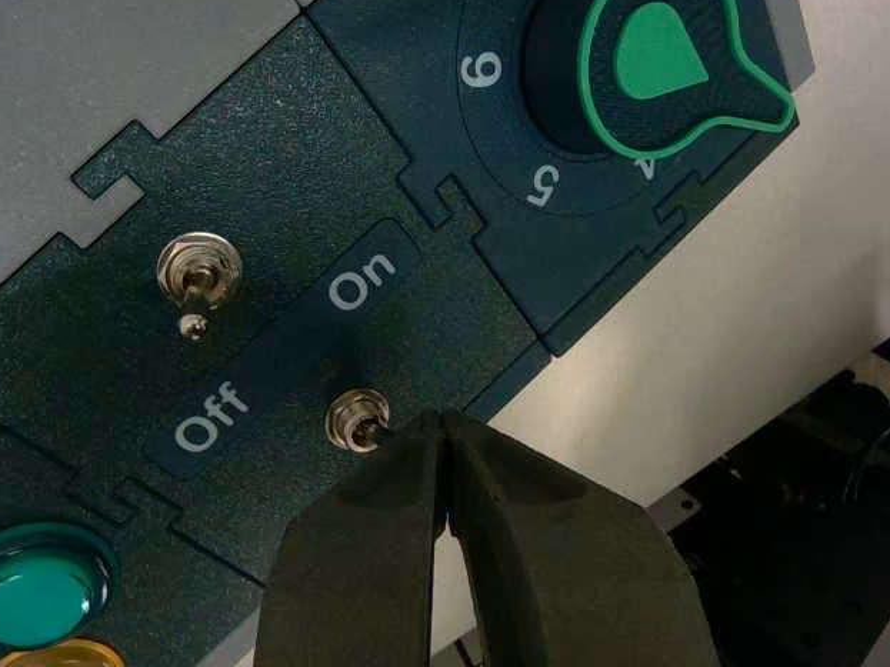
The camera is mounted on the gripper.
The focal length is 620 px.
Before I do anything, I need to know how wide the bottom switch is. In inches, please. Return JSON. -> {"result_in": 0.6}
